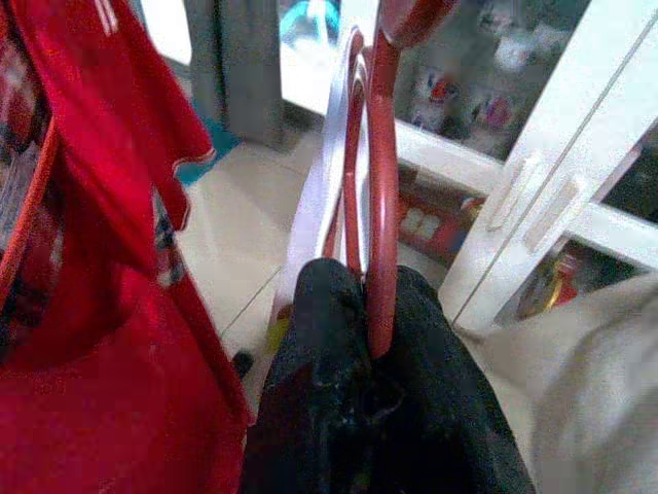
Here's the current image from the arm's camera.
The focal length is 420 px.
Camera-to-point at [23, 38] range?
A: 0.141 metres
B: 0.100 metres
C: 0.071 metres
D: 0.199 metres
D

Tell me the distance from the viewpoint to the point at [469, 151].
A: 0.636 metres
B: 2.874 metres
C: 1.352 metres
A

Estimate the true distance between the point at [522, 208] and the point at [353, 326].
A: 0.292 metres
B: 0.635 metres
C: 1.377 metres
D: 0.135 metres
B

